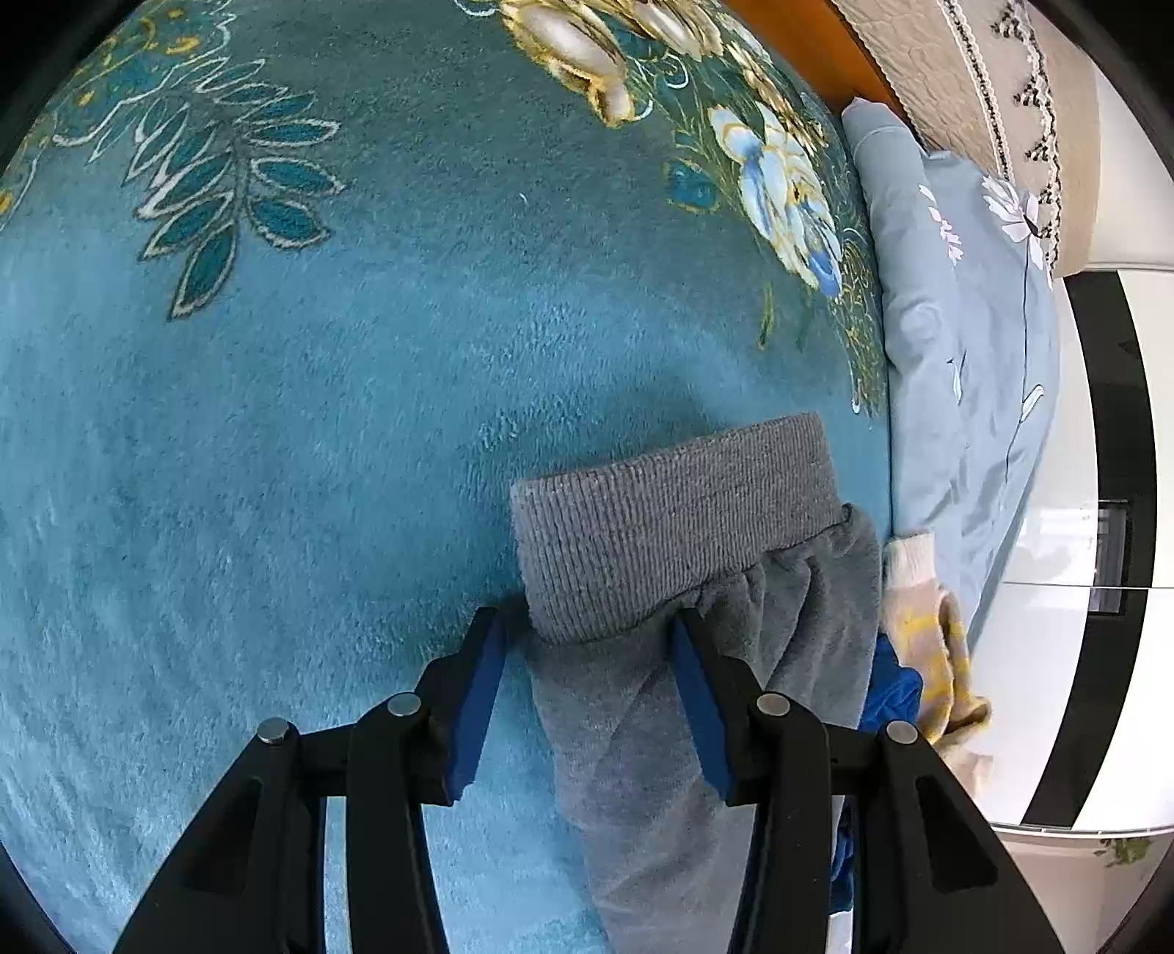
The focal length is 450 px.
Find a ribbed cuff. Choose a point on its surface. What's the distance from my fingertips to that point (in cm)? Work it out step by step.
Where the fingertips would meet: pixel (585, 621), depth: about 13.1 cm
Ribbed cuff: pixel (676, 529), depth: about 12.1 cm
Ahead = object depth - fingertip depth = 12.1 - 13.1 = -1.0 cm
Right of the fingertips: about 2.5 cm
Down from the fingertips: about -2.8 cm
Distance = sqrt(ahead^2 + right^2 + down^2) = sqrt((-1.0)^2 + 2.5^2 + (-2.8)^2) = 3.9 cm
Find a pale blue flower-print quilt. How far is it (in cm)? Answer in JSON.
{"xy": [954, 331], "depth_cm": 41.7}
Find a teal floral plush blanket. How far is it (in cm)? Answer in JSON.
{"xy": [294, 478], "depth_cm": 8.8}
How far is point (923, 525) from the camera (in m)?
0.372
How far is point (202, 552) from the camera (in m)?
0.073
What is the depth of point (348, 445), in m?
0.096
